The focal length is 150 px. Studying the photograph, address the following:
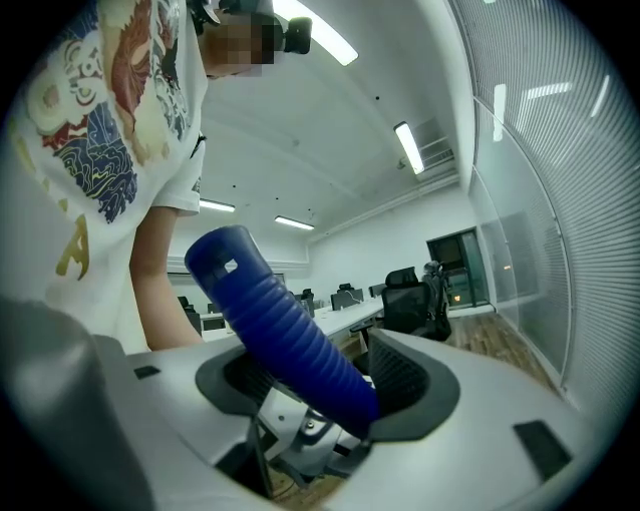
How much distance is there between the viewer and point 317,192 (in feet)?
12.31

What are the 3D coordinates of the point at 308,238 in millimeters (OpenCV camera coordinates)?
(-456, -655, 5923)

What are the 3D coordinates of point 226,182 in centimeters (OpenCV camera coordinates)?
(-219.9, -169.6, 301.9)

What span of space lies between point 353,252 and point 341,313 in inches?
118.86

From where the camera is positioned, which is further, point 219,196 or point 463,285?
point 219,196

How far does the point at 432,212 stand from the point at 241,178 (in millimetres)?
4656

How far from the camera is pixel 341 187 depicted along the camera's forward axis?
11.837 ft

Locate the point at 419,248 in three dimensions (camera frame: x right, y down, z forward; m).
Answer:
(2.501, -0.164, 3.364)

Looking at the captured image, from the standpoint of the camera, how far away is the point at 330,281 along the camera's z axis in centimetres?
527.3

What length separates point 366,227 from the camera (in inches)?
175.35

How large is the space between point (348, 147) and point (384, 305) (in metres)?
2.85

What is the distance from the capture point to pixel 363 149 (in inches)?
101.83

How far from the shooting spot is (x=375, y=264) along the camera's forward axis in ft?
13.71

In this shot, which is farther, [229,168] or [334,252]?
[334,252]

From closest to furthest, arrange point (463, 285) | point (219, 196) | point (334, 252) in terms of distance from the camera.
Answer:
point (463, 285), point (219, 196), point (334, 252)

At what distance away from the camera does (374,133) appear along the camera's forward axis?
223.6 cm

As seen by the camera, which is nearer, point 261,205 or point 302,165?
point 302,165

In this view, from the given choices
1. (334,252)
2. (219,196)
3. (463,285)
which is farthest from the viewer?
(334,252)

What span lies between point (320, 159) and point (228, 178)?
2.11m

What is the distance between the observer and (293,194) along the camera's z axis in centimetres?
373.2

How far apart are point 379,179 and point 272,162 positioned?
100.52 inches

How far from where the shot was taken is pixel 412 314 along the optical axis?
3.979 feet

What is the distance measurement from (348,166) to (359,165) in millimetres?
250
